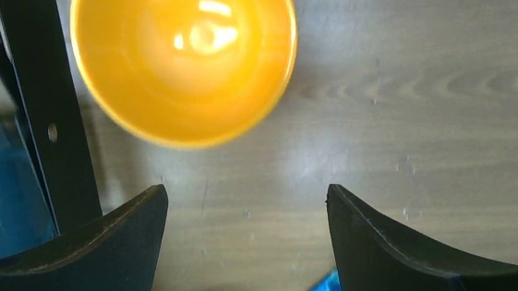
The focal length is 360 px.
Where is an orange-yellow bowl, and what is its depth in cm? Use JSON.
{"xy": [185, 21], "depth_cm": 21.2}
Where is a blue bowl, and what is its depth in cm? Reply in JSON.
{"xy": [6, 215], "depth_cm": 18.8}
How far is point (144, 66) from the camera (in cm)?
21.0
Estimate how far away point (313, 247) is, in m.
0.277
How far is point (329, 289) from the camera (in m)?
0.281
